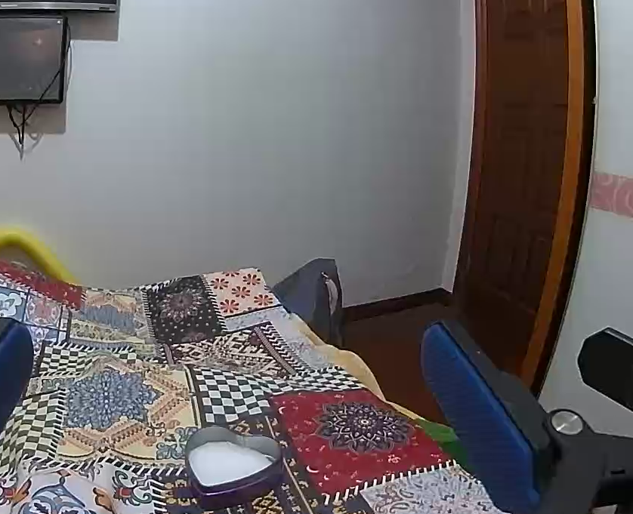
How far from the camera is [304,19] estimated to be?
5.499 ft

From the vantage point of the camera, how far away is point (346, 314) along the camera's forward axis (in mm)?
2213

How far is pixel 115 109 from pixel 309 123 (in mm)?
771

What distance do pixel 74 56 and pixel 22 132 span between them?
316mm

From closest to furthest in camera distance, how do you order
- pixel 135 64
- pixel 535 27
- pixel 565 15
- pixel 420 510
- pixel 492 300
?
pixel 420 510 → pixel 135 64 → pixel 565 15 → pixel 535 27 → pixel 492 300

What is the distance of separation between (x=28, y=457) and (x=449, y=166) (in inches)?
89.42

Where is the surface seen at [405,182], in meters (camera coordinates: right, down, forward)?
(0.429, -0.345, 2.174)

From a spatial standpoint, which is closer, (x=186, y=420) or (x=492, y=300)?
(x=186, y=420)

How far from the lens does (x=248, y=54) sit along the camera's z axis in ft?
5.242

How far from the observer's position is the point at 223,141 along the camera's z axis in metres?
1.648

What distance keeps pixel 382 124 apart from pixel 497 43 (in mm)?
717

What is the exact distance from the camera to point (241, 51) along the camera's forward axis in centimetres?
158.2

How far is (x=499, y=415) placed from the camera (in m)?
0.092

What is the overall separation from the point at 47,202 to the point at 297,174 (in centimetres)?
96.7

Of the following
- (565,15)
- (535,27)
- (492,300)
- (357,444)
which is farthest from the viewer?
(492,300)

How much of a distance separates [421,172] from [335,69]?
697 mm

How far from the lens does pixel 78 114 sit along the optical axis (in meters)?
1.348

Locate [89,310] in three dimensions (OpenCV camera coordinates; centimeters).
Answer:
(-45.3, 12.0, 86.0)

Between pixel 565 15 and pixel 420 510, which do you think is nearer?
pixel 420 510

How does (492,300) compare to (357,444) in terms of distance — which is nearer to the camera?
(357,444)

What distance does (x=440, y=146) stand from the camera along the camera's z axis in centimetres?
224.2

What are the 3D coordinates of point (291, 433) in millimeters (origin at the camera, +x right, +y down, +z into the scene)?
(-23, 209, 522)

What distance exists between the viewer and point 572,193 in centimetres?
115.2
